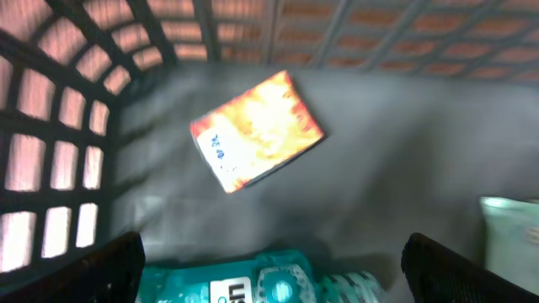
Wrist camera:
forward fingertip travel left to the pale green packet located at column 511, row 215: 8 cm
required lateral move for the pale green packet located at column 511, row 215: right
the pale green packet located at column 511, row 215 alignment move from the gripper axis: right: 17 cm / down: 5 cm
